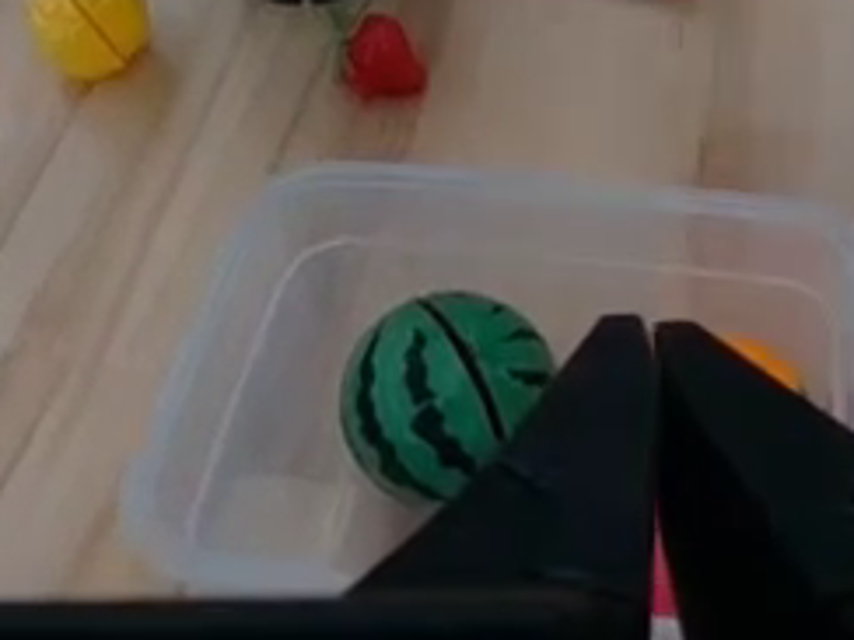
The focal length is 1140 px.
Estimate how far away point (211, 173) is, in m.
0.44
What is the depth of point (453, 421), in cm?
30.5
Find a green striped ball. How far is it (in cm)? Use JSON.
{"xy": [446, 375], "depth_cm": 30.8}
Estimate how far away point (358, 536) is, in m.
0.34
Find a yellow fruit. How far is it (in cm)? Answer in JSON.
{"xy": [89, 22], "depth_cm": 45.4}
